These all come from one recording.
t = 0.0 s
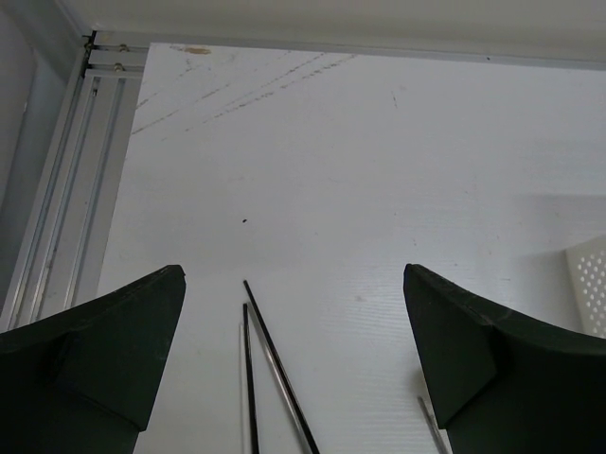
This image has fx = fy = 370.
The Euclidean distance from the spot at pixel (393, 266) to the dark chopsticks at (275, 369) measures 14.8 cm.
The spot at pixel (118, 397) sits 9.9 cm from the camera.
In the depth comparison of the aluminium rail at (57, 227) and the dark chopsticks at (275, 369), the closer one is the dark chopsticks.
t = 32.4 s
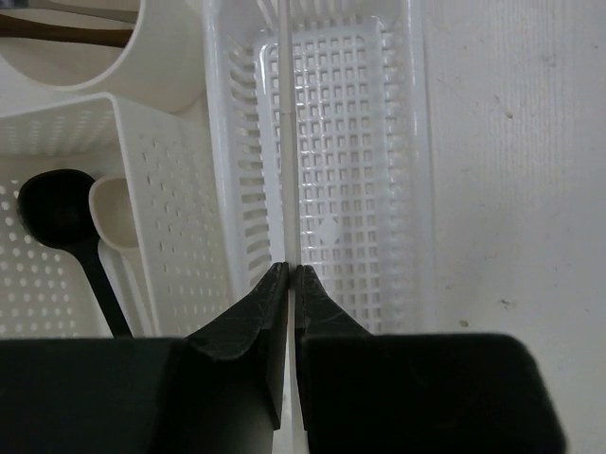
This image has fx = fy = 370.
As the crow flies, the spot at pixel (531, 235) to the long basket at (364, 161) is 10.5 cm.
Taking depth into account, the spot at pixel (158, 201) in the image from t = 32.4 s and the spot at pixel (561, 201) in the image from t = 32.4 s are 21.2 cm apart.
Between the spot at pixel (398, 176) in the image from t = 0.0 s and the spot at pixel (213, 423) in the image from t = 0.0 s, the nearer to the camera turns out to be the spot at pixel (213, 423) in the image from t = 0.0 s.
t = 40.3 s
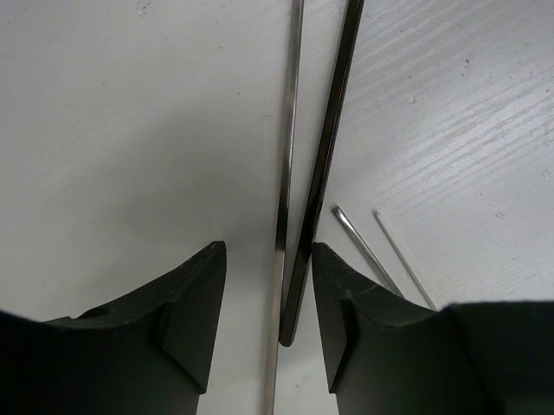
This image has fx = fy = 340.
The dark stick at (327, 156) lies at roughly 13.7 cm from the camera.
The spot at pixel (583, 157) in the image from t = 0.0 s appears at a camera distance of 41.7 cm.
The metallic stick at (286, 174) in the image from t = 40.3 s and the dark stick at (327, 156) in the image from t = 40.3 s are 1.8 cm apart.
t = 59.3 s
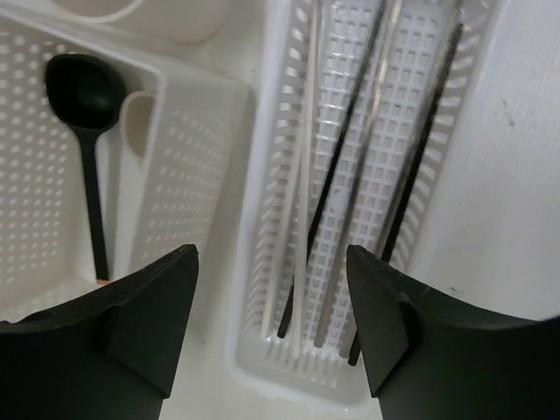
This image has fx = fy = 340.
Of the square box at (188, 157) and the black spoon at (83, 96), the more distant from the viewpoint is the black spoon.
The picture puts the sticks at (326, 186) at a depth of 22.1 cm.
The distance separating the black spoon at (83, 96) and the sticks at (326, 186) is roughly 16.3 cm.
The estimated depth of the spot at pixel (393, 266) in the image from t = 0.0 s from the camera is 36.5 cm.
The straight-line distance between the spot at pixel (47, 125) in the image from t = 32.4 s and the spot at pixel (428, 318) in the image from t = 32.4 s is 22.0 cm.
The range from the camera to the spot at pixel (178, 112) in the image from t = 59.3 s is 14.1 cm.
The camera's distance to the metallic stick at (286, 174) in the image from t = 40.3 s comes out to 14.1 cm.
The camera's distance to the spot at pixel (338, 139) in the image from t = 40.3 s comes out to 13.5 cm.
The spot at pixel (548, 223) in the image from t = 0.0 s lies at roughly 38.8 cm from the camera.
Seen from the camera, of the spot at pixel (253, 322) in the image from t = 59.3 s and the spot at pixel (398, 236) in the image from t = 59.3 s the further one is the spot at pixel (253, 322) in the image from t = 59.3 s.
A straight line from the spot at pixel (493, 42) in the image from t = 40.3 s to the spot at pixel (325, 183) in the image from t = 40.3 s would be 7.9 cm long.
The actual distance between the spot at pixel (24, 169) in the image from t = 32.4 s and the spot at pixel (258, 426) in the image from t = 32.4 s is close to 22.7 cm.
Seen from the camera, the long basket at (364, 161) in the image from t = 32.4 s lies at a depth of 21.5 cm.
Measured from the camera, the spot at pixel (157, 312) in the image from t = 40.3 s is 7.4 cm away.
